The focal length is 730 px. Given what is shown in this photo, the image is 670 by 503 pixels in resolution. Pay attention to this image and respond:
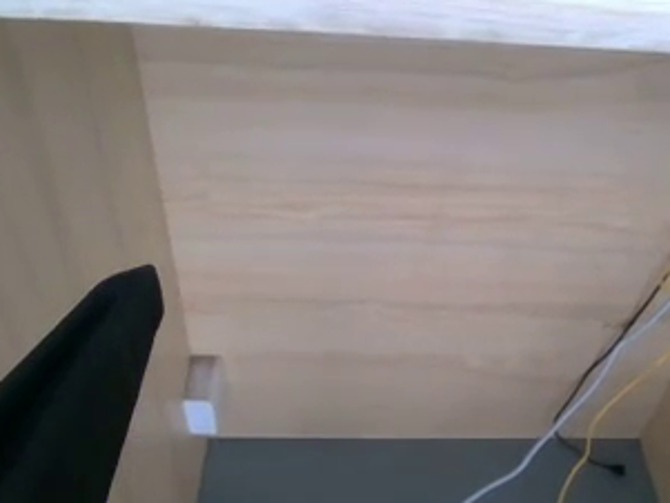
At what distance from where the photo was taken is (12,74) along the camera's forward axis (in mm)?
469

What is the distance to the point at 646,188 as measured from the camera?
2.729 feet

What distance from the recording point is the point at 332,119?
776 mm

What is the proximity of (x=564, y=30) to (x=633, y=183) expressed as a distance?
64.0 centimetres

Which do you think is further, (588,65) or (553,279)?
(553,279)

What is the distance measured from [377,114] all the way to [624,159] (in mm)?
284

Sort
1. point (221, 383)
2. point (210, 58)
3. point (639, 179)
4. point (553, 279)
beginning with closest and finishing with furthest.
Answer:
point (210, 58) < point (639, 179) < point (553, 279) < point (221, 383)

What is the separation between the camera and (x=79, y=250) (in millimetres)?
574

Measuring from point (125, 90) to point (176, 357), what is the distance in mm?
368

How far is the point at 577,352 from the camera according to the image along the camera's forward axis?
1.015m

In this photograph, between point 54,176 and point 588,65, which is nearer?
point 54,176

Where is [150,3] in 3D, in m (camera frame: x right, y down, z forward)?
(-0.058, -0.077, 0.244)

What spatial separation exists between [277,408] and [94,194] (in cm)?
57.5

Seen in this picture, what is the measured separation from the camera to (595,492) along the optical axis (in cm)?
107.7

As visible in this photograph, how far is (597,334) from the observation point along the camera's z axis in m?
0.990

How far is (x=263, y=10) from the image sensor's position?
9.65 inches

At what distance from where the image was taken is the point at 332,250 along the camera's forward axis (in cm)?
89.4

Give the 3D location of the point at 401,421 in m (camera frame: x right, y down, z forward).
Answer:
(0.104, 0.271, 1.122)

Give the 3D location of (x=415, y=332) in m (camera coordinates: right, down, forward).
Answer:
(0.109, 0.116, 0.992)

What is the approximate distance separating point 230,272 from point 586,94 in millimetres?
460

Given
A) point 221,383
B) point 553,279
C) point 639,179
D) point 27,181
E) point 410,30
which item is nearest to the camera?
point 410,30

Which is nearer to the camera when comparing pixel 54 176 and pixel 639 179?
pixel 54 176

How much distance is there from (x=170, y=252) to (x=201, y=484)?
1.352 ft
